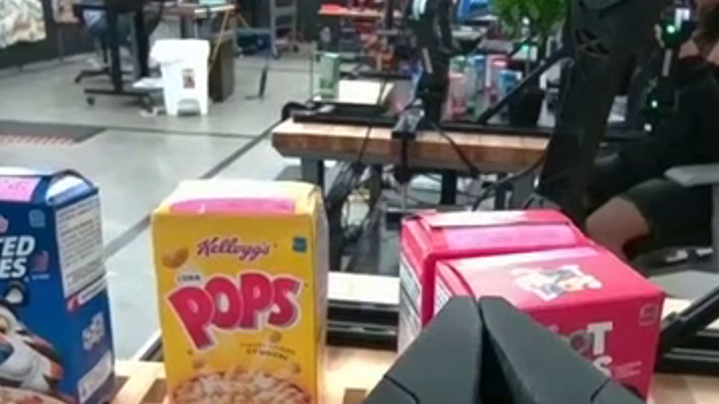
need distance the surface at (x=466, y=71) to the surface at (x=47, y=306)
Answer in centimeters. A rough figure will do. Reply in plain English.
As the crow flies, the surface at (x=466, y=71) to the surface at (x=47, y=306) is 183 centimeters.
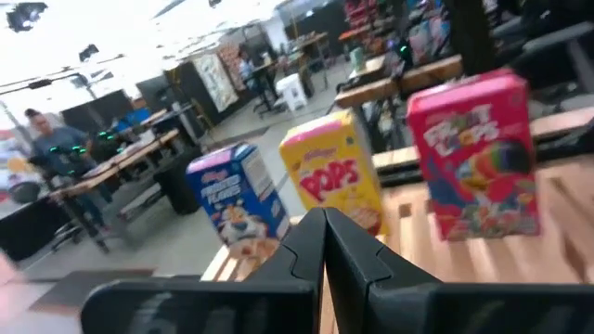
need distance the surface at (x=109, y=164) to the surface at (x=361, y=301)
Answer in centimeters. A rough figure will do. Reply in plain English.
As the crow flies, the surface at (x=109, y=164) to the surface at (x=361, y=301) is 352 centimeters.
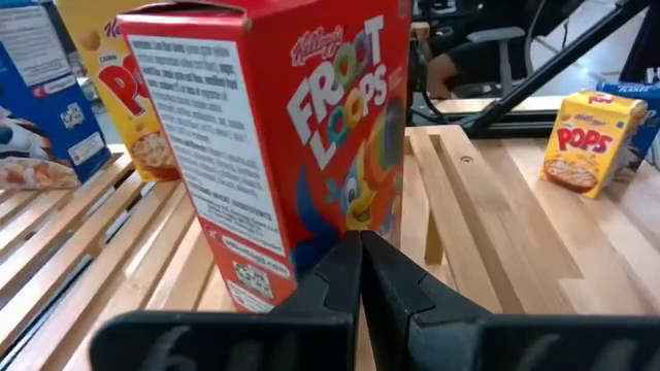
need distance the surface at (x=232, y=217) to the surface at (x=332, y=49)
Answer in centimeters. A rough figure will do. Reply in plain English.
As the crow flies, the surface at (x=232, y=217) to the surface at (x=332, y=49) is 6 centimeters.
